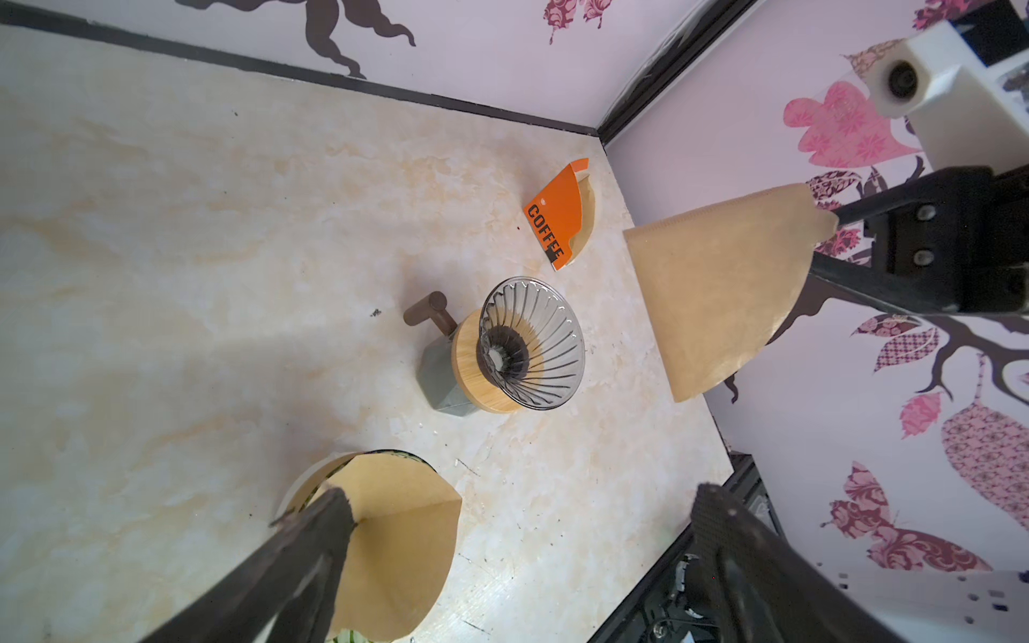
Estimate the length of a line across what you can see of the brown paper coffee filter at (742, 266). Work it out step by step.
Actual span ≈ 7.8 cm
Opposite edges: (723, 202), (765, 343)
Span in pixels = √((765 - 723)² + (343 - 202)²) = 147 px
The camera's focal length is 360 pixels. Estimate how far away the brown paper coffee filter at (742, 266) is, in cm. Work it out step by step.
Depth = focal length · actual span / span in pixels = 360 · 7.8 / 147 = 19.1 cm
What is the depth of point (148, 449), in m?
0.274
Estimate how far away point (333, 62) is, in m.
0.484
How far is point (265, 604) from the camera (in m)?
0.065
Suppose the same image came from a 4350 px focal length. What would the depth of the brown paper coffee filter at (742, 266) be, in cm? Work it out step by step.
Depth = focal length · actual span / span in pixels = 4350 · 7.8 / 147 = 230.8 cm
